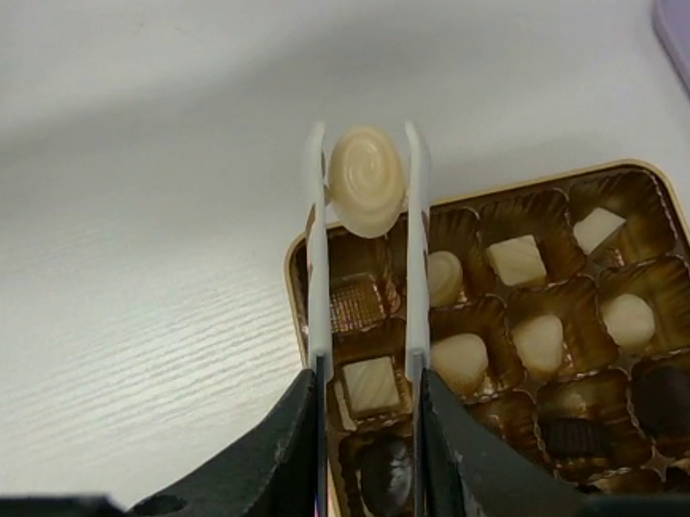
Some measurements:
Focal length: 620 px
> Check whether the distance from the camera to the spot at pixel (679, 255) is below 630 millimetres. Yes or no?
yes
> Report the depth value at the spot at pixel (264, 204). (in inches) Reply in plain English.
The spot at pixel (264, 204) sits 13.5 inches from the camera.
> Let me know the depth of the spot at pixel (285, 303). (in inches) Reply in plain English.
The distance from the camera to the spot at pixel (285, 303) is 12.8 inches.
